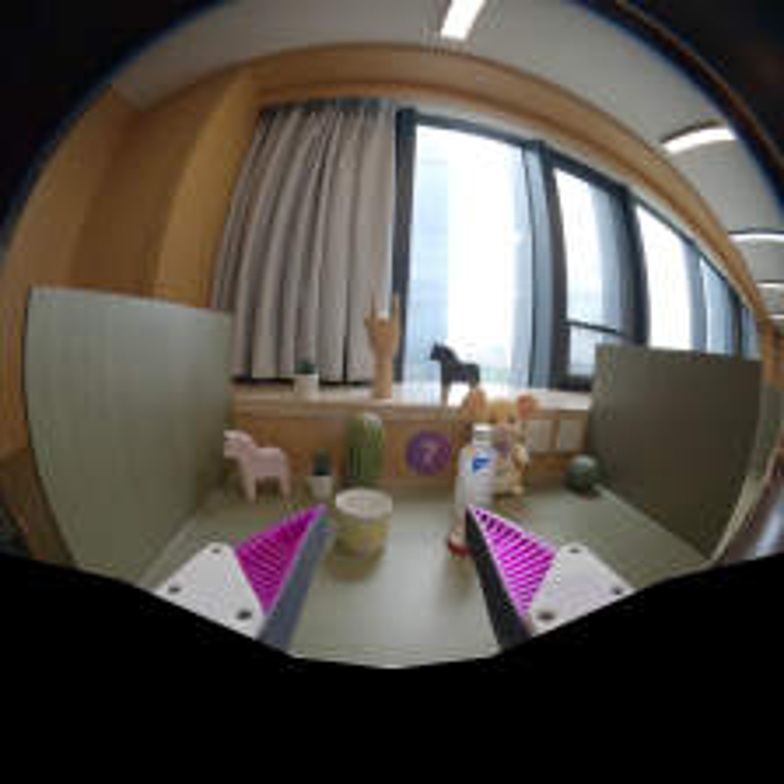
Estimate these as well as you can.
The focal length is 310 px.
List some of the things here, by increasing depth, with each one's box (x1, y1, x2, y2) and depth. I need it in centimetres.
1. clear plastic bottle: [448, 424, 497, 556], 45.0 cm
2. pink horse figurine: [224, 430, 290, 500], 58.4 cm
3. small potted plant: [308, 452, 332, 500], 62.9 cm
4. tall green cactus: [346, 413, 385, 490], 64.2 cm
5. plush mouse toy: [458, 388, 539, 494], 65.8 cm
6. round green cactus: [567, 455, 598, 494], 65.9 cm
7. small potted plant: [294, 357, 318, 399], 71.1 cm
8. wooden hand model: [364, 290, 399, 399], 78.8 cm
9. black horse figurine: [430, 343, 480, 402], 79.7 cm
10. gray curtain: [214, 98, 396, 382], 92.5 cm

